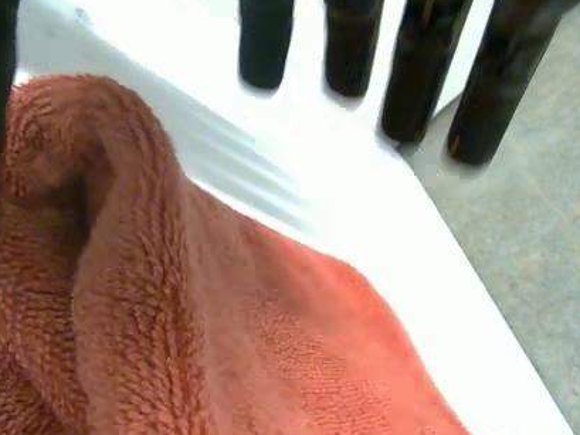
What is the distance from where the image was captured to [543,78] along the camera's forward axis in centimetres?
77.9

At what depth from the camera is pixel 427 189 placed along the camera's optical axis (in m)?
0.83

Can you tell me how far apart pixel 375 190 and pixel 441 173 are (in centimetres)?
23.9

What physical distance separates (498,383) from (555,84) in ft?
1.44

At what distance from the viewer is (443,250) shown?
2.248ft

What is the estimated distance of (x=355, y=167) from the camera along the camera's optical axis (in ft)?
2.06

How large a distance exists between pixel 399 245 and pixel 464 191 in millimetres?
276

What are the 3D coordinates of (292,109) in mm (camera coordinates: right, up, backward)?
(2, 110, -590)

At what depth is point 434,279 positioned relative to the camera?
57.9cm

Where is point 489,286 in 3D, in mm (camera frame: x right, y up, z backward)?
(251, -88, -717)

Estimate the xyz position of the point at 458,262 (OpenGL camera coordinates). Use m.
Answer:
(0.208, -0.057, -0.705)

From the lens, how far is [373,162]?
2.332 feet

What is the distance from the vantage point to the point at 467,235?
766mm

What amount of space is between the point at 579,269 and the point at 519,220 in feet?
0.33

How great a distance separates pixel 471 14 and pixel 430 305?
43.1cm

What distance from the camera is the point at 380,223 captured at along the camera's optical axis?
1.851ft

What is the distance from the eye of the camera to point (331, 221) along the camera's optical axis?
46.5 centimetres
